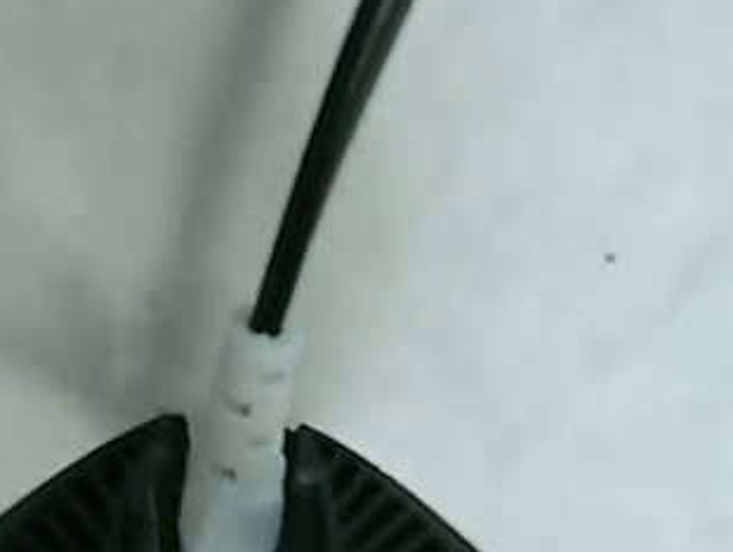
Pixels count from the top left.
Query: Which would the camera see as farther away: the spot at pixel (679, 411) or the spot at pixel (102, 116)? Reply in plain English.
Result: The farther one is the spot at pixel (679, 411).
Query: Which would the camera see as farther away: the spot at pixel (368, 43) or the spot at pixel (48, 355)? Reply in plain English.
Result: The farther one is the spot at pixel (48, 355).
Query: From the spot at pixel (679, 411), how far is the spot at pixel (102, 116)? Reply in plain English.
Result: approx 8.5 centimeters
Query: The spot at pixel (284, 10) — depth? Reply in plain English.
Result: It's 11.8 centimeters away.
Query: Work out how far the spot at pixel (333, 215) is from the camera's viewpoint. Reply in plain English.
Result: Somewhere near 13.2 centimeters.
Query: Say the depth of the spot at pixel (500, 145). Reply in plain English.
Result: It's roughly 12.8 centimeters from the lens.
